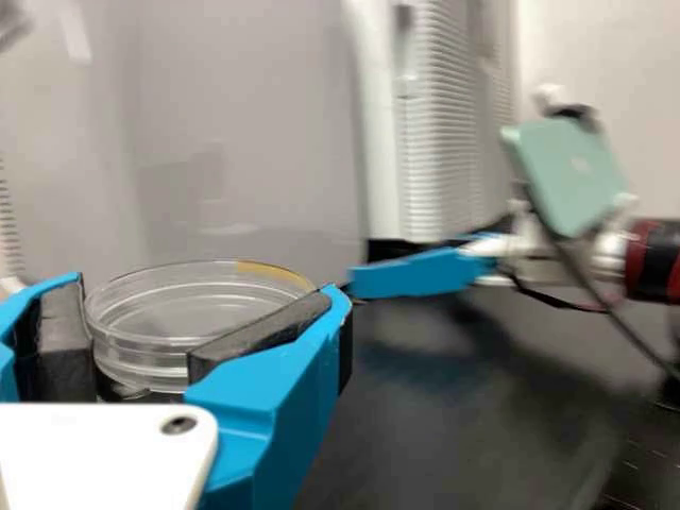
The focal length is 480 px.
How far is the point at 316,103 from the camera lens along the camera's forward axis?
0.53m

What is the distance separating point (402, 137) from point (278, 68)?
0.18 metres

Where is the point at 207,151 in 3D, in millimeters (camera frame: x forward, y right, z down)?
(424, -114, -89)

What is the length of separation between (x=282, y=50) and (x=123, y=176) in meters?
0.21

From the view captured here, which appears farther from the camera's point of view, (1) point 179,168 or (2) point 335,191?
(2) point 335,191

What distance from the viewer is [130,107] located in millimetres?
369

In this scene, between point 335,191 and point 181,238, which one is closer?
point 181,238

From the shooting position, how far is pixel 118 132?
0.36m

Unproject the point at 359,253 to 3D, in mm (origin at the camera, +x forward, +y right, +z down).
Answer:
(612, 29, 2)

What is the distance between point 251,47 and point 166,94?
0.344 ft

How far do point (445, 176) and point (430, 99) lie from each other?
9.6cm

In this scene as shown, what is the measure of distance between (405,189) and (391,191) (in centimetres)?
1.9

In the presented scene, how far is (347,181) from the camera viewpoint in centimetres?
58.3

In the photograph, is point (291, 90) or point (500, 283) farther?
point (291, 90)

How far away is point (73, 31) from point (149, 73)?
0.06 m

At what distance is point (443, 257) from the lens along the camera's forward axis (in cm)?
39.4

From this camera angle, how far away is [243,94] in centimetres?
44.8

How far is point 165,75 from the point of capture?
387 mm

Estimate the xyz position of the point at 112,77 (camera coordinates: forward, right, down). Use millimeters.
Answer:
(357, -167, -129)

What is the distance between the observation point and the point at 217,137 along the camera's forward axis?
1.412ft

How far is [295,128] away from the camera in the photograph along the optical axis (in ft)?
1.66
